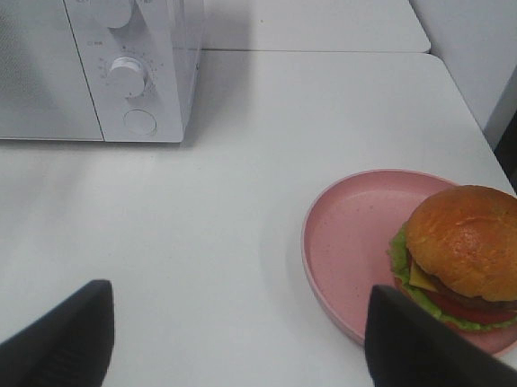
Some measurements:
What is the lateral distance, with direction, from the gripper tips to the pink plate near (352,245)? Answer in millimetres. Digits only. Count left as positive.

-108

Measure how far the burger near (464,254) is from the gripper's fingertips. Answer in millimetres. Digits only.

241

How much more must the gripper move forward for its fingers to be level with the pink plate near (352,245)? Answer in millimetres. Digits only.

280

